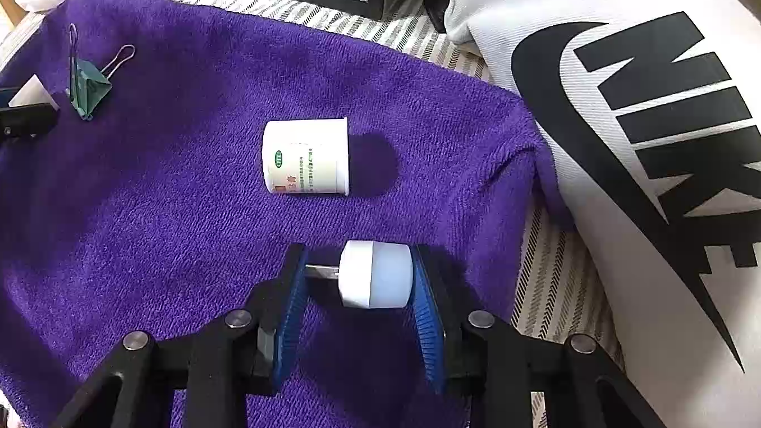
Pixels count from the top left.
1. After rotating the image 180 degrees, is the black Nike logo on the left or right of the small white cap at (376,271)?
left
2. Which side of centre would the black Nike logo appear on in a copy of this photo wrongly mirrored left-to-right once, right or left?
left
3. Assuming identical actual sizes, which would cover more pixels: the small white cylinder at (304,155) or the black Nike logo?
the black Nike logo
4. With y growing downward, would a filter keeping objects whose y is smaller than the y of the small white cap at (376,271) keep the black Nike logo?
yes
